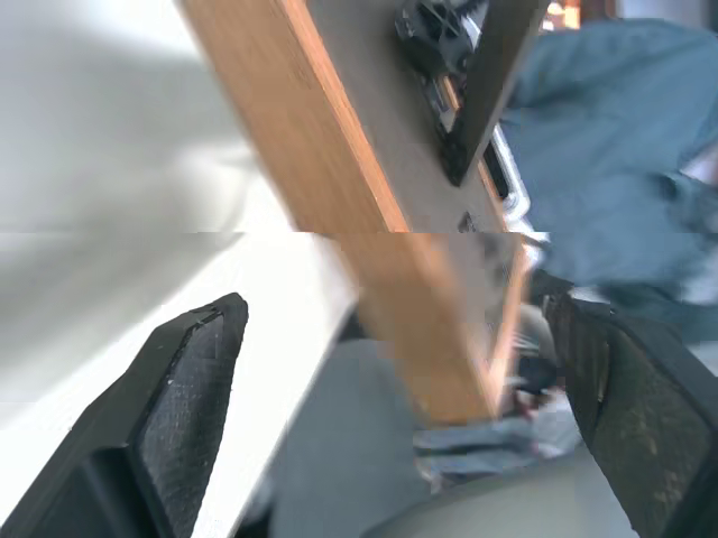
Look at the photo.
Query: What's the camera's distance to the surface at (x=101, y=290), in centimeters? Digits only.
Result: 19.4
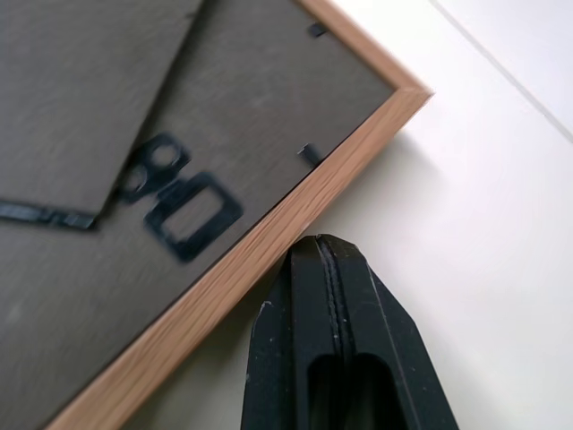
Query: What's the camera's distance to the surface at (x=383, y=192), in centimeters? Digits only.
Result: 12.3
